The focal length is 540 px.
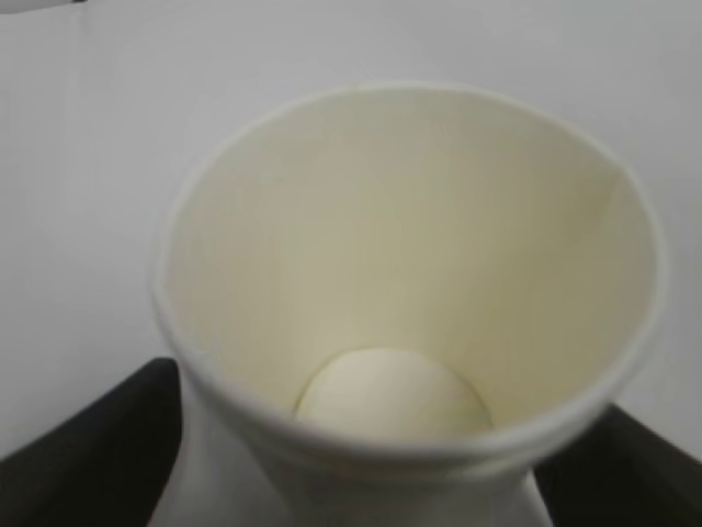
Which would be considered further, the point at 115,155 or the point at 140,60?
the point at 140,60

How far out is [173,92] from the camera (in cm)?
26.6

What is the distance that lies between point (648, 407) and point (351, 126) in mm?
109

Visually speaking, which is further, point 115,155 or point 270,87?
point 270,87

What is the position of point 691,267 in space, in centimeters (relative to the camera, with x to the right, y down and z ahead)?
(11.2, 0.7, 18.0)

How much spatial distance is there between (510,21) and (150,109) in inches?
8.20

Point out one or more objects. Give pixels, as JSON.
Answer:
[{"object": "cup", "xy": [406, 253]}]

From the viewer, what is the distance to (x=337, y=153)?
112mm

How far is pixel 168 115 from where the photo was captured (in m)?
0.250

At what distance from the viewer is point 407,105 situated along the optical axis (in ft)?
0.351

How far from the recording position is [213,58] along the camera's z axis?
0.290 metres

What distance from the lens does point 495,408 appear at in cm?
14.0

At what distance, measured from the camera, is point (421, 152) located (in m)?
0.114

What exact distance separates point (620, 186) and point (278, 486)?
0.527ft

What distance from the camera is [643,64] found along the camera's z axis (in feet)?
0.912

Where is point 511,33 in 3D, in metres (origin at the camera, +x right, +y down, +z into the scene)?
(0.090, -0.119, 0.306)

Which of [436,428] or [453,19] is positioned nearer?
[436,428]
